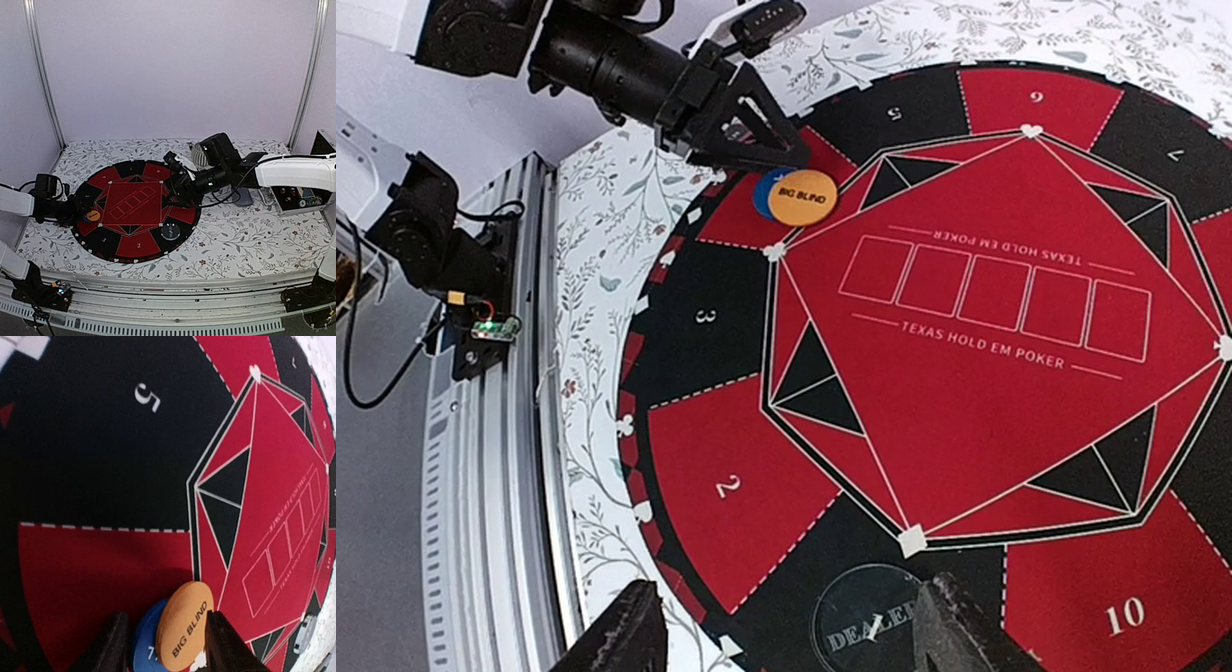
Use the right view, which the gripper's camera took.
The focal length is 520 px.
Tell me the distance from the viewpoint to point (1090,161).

about 29.6 centimeters

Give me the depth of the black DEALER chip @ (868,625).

about 21.4 centimeters

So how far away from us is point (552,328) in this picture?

about 39.3 centimeters

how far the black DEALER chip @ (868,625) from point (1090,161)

about 31.6 centimeters

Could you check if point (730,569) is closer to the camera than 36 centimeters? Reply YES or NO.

YES

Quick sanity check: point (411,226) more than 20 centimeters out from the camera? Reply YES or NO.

YES

